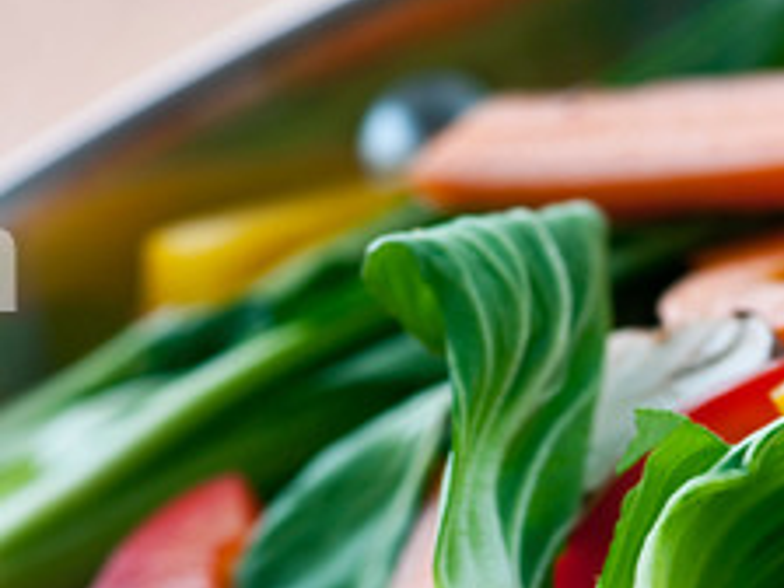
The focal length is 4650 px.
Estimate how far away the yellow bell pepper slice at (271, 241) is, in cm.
82.3
